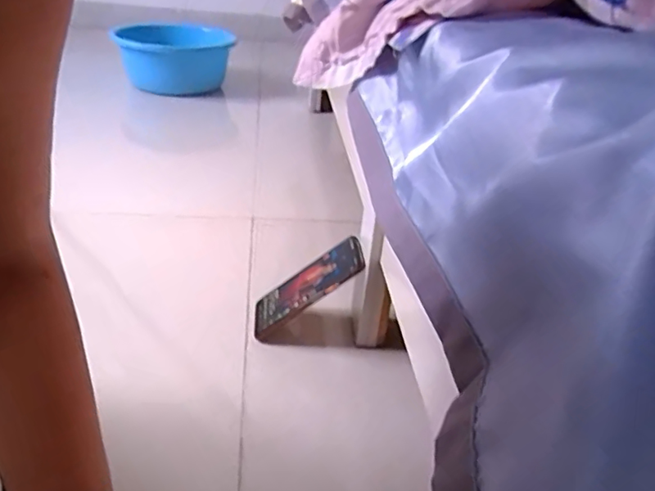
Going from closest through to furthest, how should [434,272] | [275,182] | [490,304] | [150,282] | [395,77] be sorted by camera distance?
1. [490,304]
2. [434,272]
3. [395,77]
4. [150,282]
5. [275,182]

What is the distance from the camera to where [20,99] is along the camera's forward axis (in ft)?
0.984

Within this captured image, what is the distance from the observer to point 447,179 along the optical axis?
1.051ft

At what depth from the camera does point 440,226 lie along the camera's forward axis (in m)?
0.321

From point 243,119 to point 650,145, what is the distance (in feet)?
4.930

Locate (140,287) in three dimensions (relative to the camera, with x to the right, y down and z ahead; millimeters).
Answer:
(-324, 73, 948)

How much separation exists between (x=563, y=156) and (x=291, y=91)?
1407mm

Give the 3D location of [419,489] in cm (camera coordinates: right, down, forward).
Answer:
(10.9, 28.9, 64.8)

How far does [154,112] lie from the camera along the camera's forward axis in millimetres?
1667

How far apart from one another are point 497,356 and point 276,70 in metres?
1.533

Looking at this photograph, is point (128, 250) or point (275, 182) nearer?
point (128, 250)

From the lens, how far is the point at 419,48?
42.4cm

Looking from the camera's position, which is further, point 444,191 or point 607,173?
point 444,191

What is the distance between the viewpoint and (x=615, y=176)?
0.201m

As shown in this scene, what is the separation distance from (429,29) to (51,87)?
0.881 feet

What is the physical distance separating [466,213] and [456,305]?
0.050 metres

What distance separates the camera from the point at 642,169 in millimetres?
193

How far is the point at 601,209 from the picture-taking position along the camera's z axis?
0.666 feet

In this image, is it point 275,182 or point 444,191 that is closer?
point 444,191

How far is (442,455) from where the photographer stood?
220 millimetres

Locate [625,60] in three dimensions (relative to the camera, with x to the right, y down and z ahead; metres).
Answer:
(0.146, -0.090, 0.268)

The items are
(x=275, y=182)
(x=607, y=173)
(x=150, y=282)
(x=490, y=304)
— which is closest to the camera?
(x=607, y=173)
